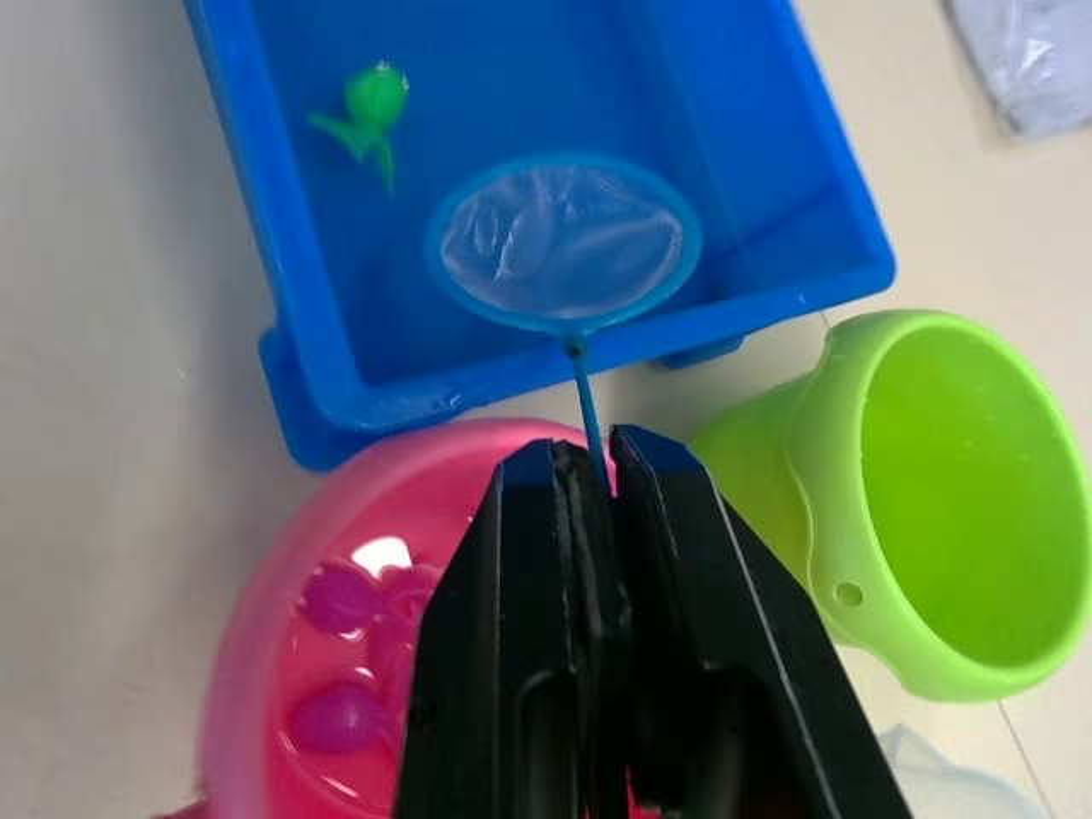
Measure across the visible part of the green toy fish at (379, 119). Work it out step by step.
Actual size: about 3.0 cm
Opposite edges: (352, 152), (409, 86)
Apparent size = sqrt((409 - 352)^2 + (152 - 86)^2) = 87 px
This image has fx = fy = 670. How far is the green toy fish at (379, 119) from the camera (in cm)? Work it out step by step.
Distance from the camera = focal length * actual size / apparent size = 670 * 3.0 / 87 = 23.1 cm
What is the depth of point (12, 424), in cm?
19.0
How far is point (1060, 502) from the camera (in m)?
0.223
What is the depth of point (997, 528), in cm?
23.2
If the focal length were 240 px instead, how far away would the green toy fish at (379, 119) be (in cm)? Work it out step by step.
Distance from the camera = focal length * actual size / apparent size = 240 * 3.0 / 87 = 8.3 cm
